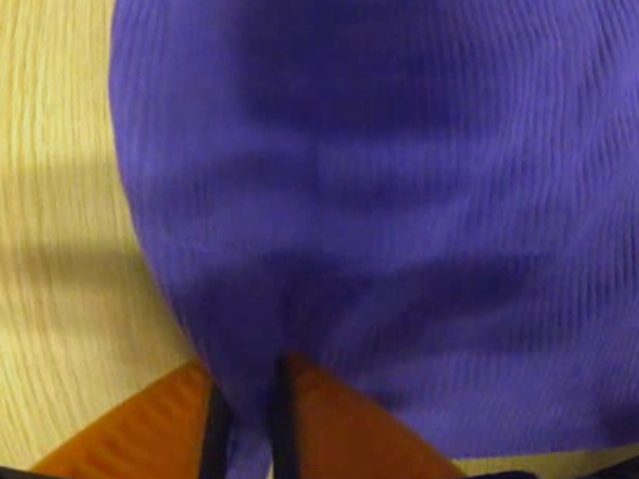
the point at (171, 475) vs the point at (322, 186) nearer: The point at (171, 475)
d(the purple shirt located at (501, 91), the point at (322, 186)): 6.3 cm
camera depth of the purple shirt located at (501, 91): 13.9 cm
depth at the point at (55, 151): 13.8 cm
